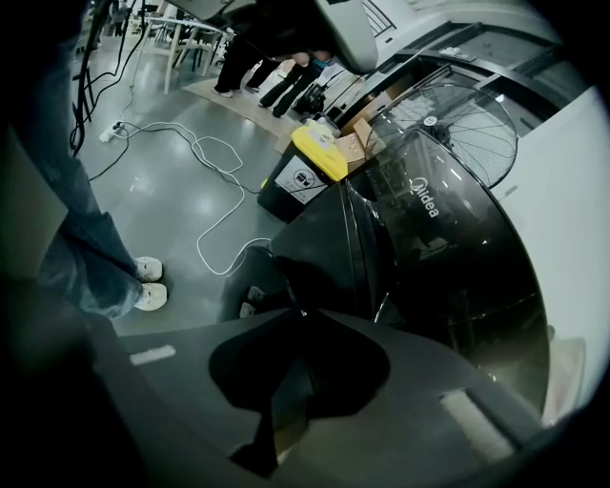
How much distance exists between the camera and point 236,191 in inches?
35.16

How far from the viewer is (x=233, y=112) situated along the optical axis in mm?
1154

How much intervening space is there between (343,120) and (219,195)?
2.73 m

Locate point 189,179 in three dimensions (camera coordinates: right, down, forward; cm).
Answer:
(-68.3, -35.0, 69.3)

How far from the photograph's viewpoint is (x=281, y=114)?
1.67 m

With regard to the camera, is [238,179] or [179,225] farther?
[238,179]

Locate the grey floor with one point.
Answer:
(143, 190)

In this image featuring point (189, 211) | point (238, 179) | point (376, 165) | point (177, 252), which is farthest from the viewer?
point (238, 179)

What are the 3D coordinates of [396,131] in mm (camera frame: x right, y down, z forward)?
(1067, -1243, 1272)

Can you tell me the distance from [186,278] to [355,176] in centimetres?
75.5

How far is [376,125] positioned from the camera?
5.089 ft

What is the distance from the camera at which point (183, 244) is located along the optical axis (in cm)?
58.2

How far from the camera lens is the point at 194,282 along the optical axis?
0.56 m

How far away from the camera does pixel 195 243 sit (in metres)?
0.63

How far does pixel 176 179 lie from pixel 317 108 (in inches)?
127.63

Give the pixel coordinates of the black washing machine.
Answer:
(409, 238)

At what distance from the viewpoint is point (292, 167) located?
70.2 centimetres

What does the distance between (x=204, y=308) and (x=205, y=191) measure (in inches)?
25.61

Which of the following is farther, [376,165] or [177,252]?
[177,252]
